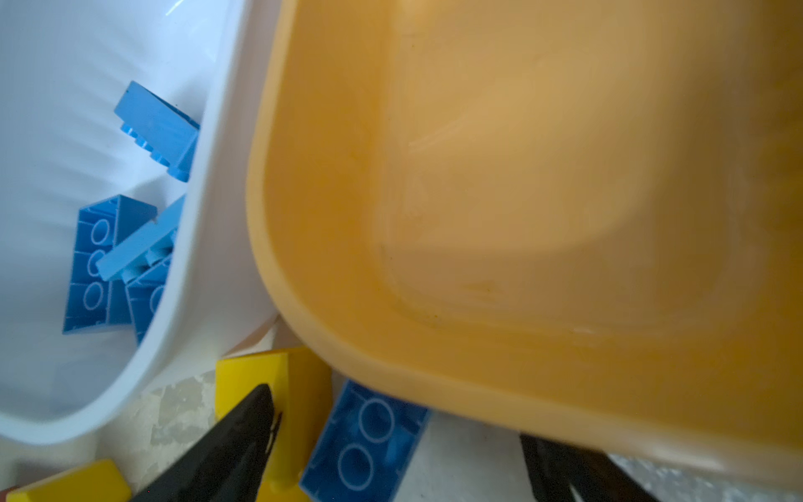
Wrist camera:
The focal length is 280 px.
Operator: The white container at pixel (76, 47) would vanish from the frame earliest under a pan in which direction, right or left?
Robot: right
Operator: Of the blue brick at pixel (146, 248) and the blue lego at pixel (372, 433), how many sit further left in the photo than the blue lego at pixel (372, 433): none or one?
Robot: one
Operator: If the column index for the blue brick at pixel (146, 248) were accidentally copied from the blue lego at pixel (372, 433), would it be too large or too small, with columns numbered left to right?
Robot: too large
